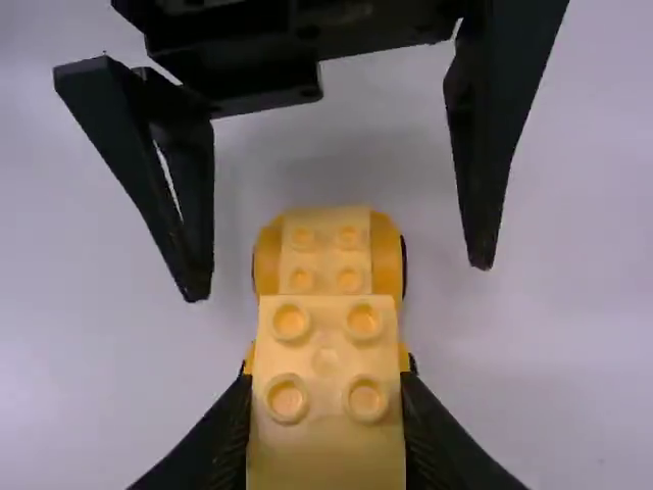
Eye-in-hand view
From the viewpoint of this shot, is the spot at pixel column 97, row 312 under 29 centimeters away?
yes

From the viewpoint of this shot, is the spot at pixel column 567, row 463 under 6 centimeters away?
no

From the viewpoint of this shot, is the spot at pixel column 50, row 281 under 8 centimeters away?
no

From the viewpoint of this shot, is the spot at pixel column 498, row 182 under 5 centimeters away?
no

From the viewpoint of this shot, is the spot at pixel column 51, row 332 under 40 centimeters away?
yes

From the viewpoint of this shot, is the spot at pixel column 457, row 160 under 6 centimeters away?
no

